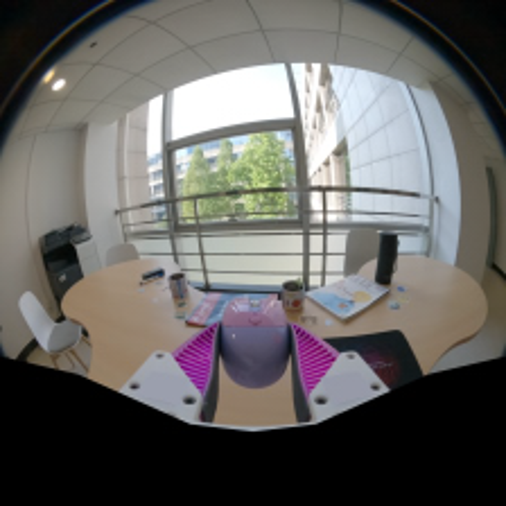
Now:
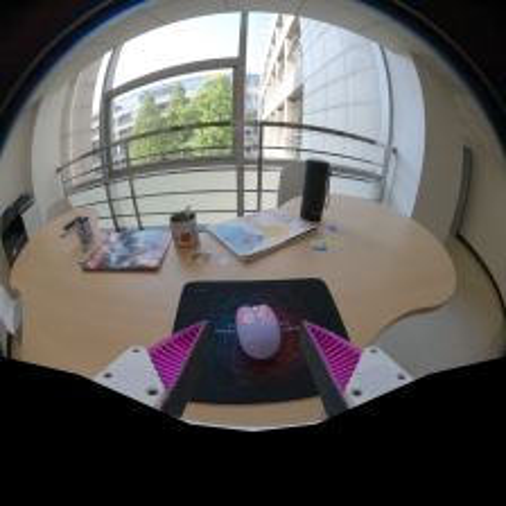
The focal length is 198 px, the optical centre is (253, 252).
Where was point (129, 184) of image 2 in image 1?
[198, 240]
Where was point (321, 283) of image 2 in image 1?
[400, 333]
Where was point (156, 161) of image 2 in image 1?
[225, 221]
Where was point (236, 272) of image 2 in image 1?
[340, 330]
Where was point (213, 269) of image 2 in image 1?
[321, 329]
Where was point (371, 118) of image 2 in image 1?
[414, 169]
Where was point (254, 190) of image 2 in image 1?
[319, 254]
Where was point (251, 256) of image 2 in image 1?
[349, 317]
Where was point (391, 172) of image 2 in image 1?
[436, 222]
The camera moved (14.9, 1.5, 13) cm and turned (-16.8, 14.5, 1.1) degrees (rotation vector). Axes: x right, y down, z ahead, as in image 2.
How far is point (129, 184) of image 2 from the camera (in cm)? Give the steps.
Same point in image 1: (198, 240)
Lens distortion: too large to triangulate
Estimated depth ≈ 166.2 cm
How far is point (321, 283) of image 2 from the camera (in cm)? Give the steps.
Same point in image 1: (400, 333)
Lens distortion: too large to triangulate
Estimated depth ≈ 40.8 cm
